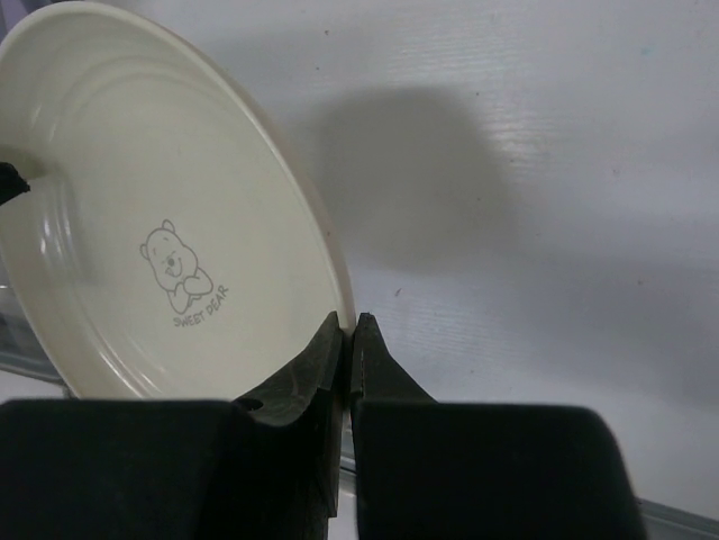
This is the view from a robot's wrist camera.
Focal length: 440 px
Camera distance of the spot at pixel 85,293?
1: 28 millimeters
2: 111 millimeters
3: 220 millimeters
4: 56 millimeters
3: 220 millimeters
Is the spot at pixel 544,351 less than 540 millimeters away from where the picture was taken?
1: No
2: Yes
2: Yes
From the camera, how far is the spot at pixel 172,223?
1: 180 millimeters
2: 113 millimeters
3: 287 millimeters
1: 180 millimeters
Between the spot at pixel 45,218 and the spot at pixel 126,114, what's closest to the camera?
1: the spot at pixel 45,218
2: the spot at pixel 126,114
2: the spot at pixel 126,114
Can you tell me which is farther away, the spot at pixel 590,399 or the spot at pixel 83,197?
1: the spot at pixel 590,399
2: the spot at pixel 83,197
1: the spot at pixel 590,399
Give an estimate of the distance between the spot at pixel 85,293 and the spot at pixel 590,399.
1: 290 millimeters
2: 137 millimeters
1: 290 millimeters
